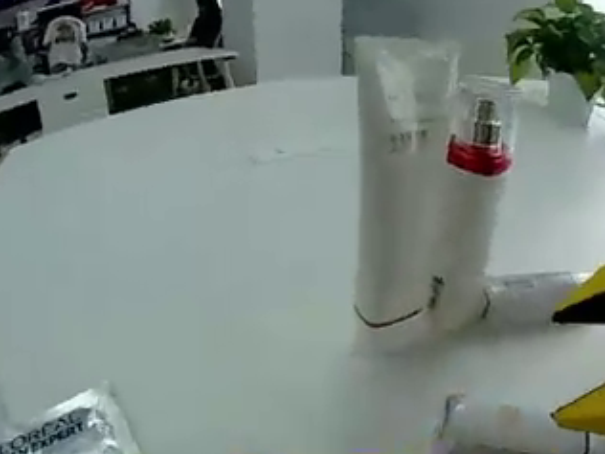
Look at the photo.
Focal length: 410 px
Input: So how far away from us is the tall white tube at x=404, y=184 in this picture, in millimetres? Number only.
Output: 187
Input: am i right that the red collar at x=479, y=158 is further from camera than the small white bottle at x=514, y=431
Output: yes
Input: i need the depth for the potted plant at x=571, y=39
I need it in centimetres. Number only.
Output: 77.0
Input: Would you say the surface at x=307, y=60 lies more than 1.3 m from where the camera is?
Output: yes
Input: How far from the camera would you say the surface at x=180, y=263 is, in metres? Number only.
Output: 0.345
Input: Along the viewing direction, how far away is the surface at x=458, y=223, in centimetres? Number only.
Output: 22.2
